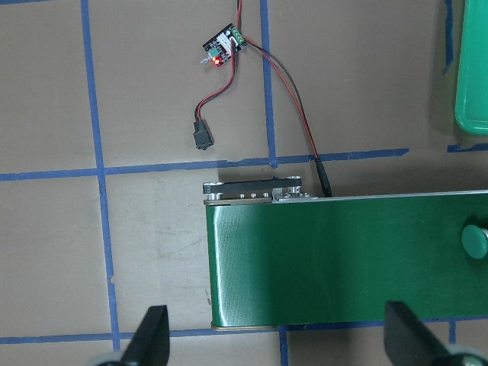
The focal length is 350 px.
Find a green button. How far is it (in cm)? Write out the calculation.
Location: (475, 236)
Edges: (475, 226), (475, 258)
Span in the image = 258 - 226 = 32 px
Physical span ≈ 3.8 cm
Depth = focal length * physical span / span in the image = 350 * 3.8 / 32 = 41.6 cm
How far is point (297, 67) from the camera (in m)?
0.47
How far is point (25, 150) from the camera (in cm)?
48.9
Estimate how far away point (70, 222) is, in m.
0.50
